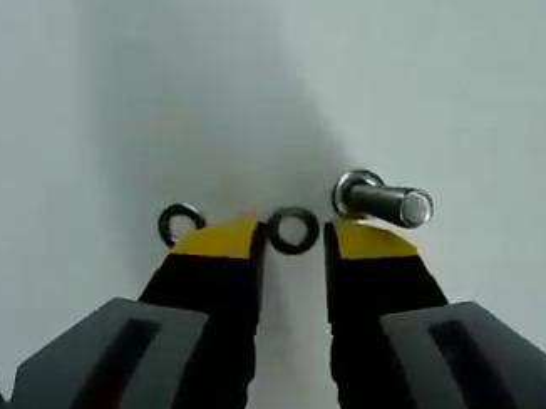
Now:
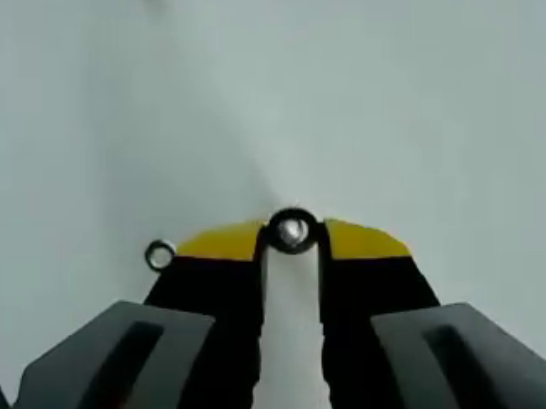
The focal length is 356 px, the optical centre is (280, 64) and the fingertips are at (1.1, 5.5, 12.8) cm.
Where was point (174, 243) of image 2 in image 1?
[197, 208]
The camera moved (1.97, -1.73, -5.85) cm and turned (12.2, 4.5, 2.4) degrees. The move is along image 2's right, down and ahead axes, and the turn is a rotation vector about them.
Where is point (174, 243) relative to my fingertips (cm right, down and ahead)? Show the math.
In image 1: (197, 208)
Lens distortion: too large to triangulate
Depth ≈ 16.8 cm
Right of the camera ≈ -5.7 cm
Down from the camera ≈ 9.6 cm
Offset = (right, down, depth) − fingertips = (-5.7, 9.6, 16.8) − (1.1, 5.5, 12.8) = (-6.8, 4.1, 4.0) cm
Between the fingers? no
